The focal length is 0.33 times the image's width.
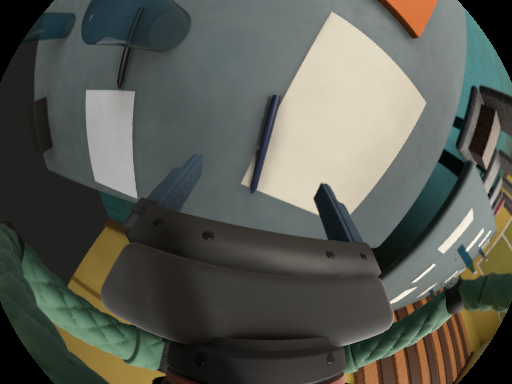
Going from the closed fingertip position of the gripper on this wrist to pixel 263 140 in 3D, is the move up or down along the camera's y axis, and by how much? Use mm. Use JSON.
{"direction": "up", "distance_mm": 55}

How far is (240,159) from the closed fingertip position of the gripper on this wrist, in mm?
105

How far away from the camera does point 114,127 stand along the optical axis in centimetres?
21.0

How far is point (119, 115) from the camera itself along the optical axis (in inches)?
7.82

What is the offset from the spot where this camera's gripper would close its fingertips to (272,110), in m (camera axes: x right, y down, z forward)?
(0.015, -0.088, 0.038)

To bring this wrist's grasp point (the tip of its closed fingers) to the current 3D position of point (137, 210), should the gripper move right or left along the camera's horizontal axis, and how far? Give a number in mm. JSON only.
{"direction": "left", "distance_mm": 65}

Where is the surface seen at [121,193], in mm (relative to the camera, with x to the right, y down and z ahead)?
(-308, 3, 298)

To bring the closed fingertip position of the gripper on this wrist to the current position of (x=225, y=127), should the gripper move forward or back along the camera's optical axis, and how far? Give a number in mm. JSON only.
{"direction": "forward", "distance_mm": 67}

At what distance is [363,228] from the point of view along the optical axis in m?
0.321

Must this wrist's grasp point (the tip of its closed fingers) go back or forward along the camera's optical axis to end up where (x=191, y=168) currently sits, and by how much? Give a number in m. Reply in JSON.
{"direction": "back", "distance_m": 0.033}

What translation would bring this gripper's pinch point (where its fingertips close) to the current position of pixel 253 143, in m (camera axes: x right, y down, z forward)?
(-0.009, -0.056, 0.079)

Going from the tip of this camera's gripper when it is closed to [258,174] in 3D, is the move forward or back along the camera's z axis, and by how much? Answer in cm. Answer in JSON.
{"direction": "forward", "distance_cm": 9.1}

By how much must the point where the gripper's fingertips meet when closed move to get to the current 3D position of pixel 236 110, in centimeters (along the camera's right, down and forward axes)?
(-3.2, -9.6, 5.3)

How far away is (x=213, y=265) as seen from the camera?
0.167 feet

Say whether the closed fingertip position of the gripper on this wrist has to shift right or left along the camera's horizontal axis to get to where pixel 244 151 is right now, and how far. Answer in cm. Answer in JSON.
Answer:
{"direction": "left", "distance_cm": 2.2}

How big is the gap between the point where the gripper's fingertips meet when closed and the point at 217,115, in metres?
0.123

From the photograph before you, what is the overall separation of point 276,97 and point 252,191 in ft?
0.470

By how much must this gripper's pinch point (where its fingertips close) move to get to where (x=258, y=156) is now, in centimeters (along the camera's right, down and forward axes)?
(-0.2, -3.6, 7.6)
